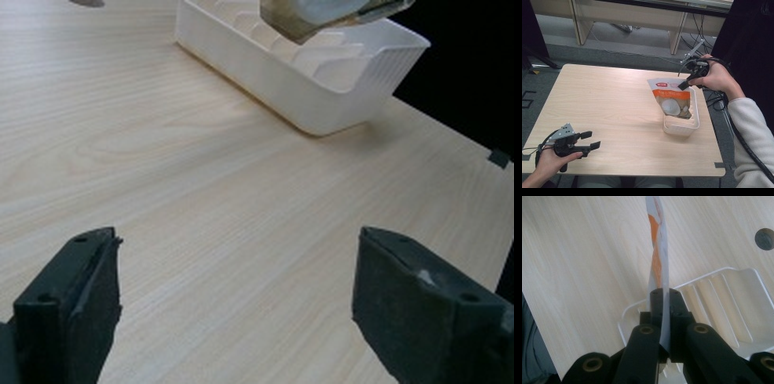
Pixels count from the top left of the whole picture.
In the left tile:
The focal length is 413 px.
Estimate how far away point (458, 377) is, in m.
0.070
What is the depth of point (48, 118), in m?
0.295
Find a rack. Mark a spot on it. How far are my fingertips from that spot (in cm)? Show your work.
Where the fingertips would meet: at (239, 254), depth ≈ 11.4 cm
Rack: at (315, 86), depth ≈ 34.7 cm
Ahead = object depth − fingertip depth = 34.7 − 11.4 = 23.3 cm
Right of the fingertips ≈ 8.4 cm
Down from the fingertips ≈ -12.7 cm
Distance = √(ahead² + right² + down²) = √(23.3² + 8.4² + (-12.7)²) = 27.8 cm
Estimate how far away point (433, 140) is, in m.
0.465
